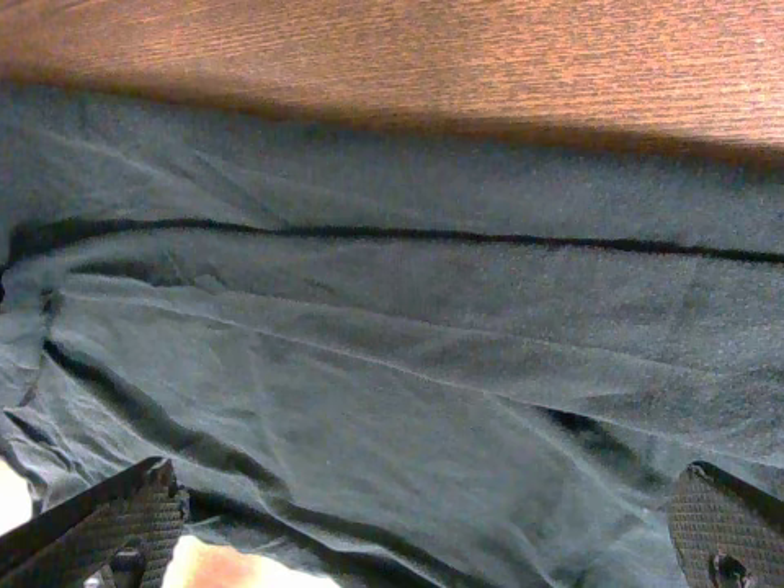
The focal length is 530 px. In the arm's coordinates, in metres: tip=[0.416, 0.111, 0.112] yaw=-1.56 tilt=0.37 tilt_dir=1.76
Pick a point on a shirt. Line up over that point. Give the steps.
Shirt: at (481, 376)
Where the gripper would land: (543, 251)
Error right in the image ≈ -0.018 m
Error up in the image ≈ -0.056 m
Image right, in the arm's axes = (cos(yaw), sin(yaw)) = (cos(-1.56), sin(-1.56)) = (0.011, -1.000)
Image up, in the arm's axes = (-sin(yaw), cos(yaw)) = (1.000, 0.011)
Move = error right × image right + error up × image up = -0.018 × (0.011, -1.000) + (-0.056) × (1.000, 0.011) = (-0.056, 0.017) m
Goal = tip + move = (0.416, 0.111) + (-0.056, 0.017) = (0.360, 0.128) m
Length of the move = √((-0.056)² + 0.017²) = 0.059 m
Lined up before the move (within 0.02 m)? 0.059 ≥ 0.02, so no
